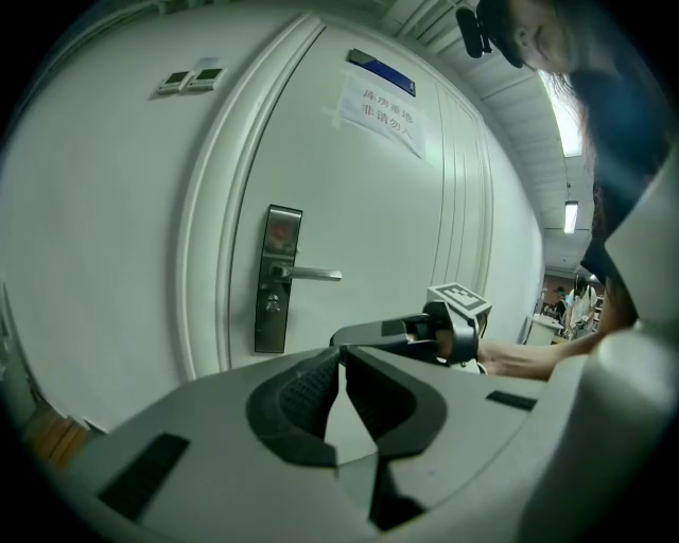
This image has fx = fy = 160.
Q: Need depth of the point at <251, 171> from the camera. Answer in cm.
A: Roughly 25.9 centimetres
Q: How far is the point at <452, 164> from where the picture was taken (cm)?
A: Roughly 44.0 centimetres
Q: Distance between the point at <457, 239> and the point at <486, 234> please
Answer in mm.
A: Roughly 227 millimetres
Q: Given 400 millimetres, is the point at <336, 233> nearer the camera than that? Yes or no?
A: Yes
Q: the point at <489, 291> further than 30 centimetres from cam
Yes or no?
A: Yes
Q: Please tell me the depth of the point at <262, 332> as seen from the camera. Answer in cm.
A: Roughly 30.5 centimetres
